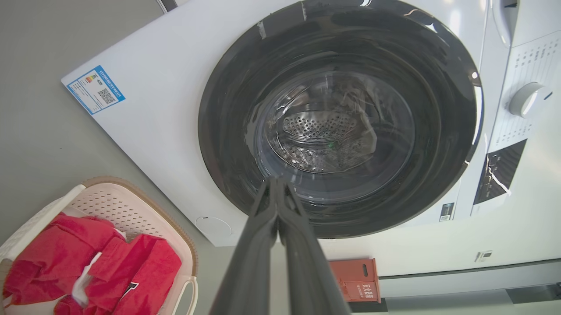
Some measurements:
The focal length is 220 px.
Looking through the camera, the point at (400, 48) is about 11.2 inches away.
Looking through the camera, the point at (237, 68) is about 12.4 inches away.
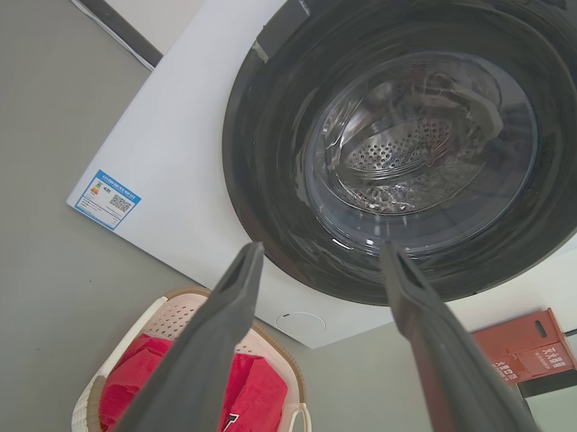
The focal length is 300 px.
Looking through the camera, the point at (567, 86) is about 10.2 inches away.
Looking through the camera, the point at (321, 144) is about 15.0 inches away.
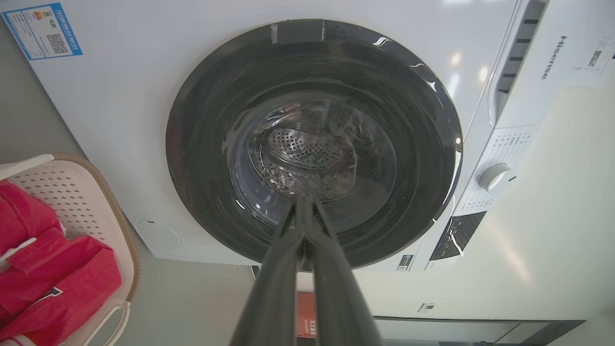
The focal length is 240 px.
Looking through the camera, the point at (509, 179) is about 15.9 inches away.
Looking through the camera, the point at (118, 191) is about 19.6 inches away.
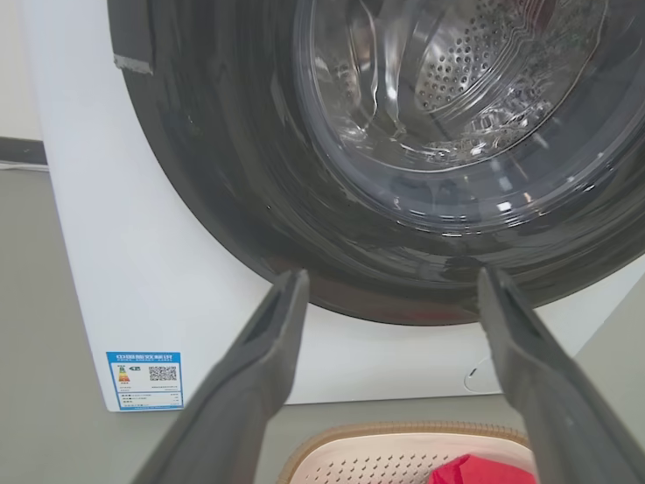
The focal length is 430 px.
Looking through the camera, the point at (104, 228) is about 14.0 inches away.
Looking through the camera, the point at (66, 73) is about 11.0 inches away.
